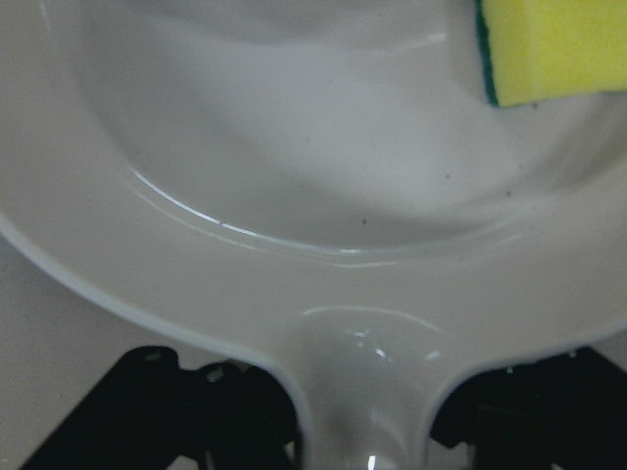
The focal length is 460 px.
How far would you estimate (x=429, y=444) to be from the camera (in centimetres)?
10.6

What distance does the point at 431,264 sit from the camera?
0.151 metres

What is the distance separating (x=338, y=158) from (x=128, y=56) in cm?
7.6

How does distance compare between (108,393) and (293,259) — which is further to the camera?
(293,259)

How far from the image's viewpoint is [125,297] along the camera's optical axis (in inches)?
5.55

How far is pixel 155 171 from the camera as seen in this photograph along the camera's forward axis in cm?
15.6

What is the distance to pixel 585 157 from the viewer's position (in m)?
0.157

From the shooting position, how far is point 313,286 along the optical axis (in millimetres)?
142

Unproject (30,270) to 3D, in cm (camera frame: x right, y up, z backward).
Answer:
(-10.4, -1.3, -16.3)

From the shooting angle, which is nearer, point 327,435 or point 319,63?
point 327,435

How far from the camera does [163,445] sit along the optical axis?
96 mm

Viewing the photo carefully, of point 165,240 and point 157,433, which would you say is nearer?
point 157,433

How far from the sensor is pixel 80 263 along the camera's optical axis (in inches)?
5.58

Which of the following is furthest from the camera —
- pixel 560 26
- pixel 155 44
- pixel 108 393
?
pixel 155 44

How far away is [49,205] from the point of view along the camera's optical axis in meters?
0.142

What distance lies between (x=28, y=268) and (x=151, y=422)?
0.102 m

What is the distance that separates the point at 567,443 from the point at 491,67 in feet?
0.369

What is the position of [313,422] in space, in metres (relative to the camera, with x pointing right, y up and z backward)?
(-0.002, -0.045, -0.109)

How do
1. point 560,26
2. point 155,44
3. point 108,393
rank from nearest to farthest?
point 108,393, point 560,26, point 155,44

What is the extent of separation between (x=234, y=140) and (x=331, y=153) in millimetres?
33

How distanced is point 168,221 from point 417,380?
9.6cm

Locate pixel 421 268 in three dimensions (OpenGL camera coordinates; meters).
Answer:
(0.033, -0.012, -0.150)

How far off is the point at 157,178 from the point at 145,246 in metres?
0.024
